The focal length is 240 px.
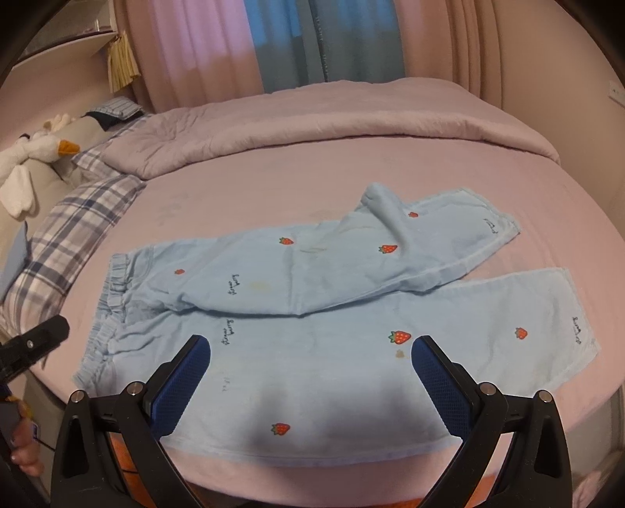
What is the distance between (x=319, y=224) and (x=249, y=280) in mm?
143

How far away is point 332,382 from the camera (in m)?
0.207

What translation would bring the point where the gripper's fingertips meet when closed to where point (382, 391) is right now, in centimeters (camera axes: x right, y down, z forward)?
(6.3, 7.5, 6.3)

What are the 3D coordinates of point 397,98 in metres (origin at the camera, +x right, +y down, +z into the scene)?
(0.335, -0.657, 0.716)

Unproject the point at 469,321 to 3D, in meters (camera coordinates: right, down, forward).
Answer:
(0.171, 0.057, 0.216)

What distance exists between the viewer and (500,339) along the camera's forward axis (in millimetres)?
192

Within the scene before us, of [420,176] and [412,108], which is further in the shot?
[412,108]

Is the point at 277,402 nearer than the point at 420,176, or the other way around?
the point at 277,402

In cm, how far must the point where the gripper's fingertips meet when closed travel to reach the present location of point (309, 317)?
13.0

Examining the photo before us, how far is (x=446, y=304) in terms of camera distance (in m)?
0.236

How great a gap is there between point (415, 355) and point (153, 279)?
0.342 metres

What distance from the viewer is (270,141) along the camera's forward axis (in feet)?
2.075

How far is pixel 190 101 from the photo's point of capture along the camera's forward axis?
114.2cm

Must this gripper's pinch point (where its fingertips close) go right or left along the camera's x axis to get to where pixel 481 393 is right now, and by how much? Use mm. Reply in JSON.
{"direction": "right", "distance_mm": 58}

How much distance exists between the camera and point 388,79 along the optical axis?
3.321 feet

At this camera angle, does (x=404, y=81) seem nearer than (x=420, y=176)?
No

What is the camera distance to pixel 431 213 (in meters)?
0.341

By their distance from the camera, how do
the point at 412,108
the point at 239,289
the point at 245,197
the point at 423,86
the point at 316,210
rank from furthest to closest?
the point at 423,86, the point at 412,108, the point at 245,197, the point at 316,210, the point at 239,289

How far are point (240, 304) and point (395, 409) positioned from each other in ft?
0.634

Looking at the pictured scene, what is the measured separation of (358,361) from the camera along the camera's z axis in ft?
0.711

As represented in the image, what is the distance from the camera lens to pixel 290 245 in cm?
32.2

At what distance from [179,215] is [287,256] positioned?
34.0cm

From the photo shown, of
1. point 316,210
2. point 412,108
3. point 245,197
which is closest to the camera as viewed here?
point 316,210

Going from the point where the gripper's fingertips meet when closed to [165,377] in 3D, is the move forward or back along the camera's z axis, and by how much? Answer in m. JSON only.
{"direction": "back", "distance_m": 0.057}

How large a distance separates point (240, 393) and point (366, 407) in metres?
0.122

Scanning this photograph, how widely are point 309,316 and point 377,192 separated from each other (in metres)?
0.184

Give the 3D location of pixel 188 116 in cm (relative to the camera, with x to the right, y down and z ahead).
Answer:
(-65.5, -81.6, 97.5)
